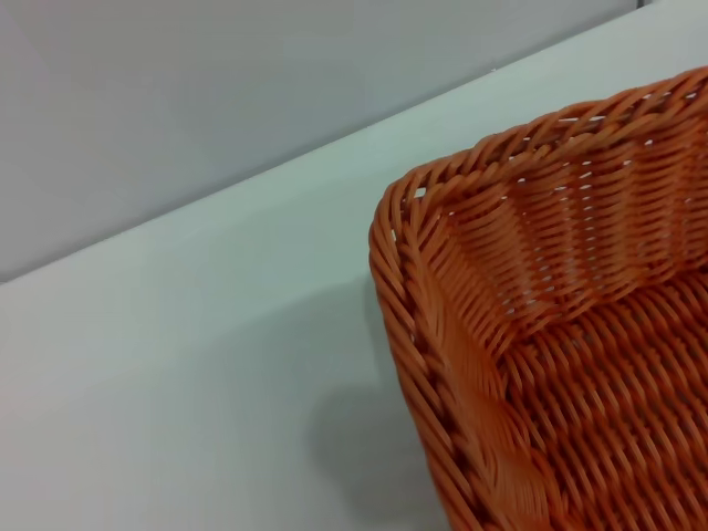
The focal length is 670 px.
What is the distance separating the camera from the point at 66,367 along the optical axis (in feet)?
1.290

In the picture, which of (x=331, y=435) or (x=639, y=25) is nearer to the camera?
(x=331, y=435)

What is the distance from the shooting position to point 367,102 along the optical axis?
16.69 inches

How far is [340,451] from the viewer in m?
0.337

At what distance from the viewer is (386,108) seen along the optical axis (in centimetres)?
43.8

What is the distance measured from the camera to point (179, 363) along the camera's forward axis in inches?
14.95

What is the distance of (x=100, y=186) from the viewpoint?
15.86 inches

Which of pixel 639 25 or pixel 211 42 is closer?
pixel 211 42

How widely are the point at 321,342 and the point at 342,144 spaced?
135 mm

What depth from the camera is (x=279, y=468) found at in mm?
339

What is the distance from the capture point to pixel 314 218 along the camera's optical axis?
0.408 metres

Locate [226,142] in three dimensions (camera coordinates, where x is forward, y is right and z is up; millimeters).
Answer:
(407, -73, 76)

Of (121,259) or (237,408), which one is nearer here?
(237,408)

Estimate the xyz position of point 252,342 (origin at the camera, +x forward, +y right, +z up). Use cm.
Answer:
(37.7, -5.2, -4.1)

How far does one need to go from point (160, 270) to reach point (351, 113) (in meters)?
0.154

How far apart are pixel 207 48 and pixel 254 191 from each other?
105 mm

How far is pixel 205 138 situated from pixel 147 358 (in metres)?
0.132

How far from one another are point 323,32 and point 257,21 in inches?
1.52

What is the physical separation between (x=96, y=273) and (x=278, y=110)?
0.153m

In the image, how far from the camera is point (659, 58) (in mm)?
409

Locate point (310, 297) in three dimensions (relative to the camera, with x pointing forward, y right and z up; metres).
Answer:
(0.384, -0.021, -0.016)
